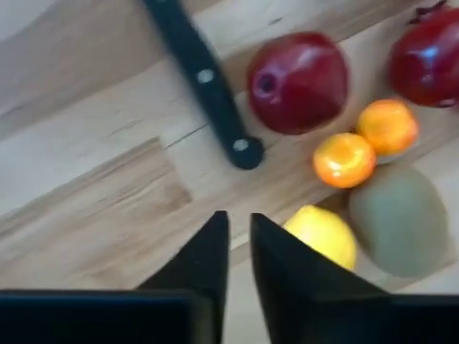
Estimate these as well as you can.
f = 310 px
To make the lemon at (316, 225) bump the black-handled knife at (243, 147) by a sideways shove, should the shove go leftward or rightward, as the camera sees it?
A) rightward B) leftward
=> B)
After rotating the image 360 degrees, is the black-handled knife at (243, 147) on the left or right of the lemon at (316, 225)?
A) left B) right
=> A)
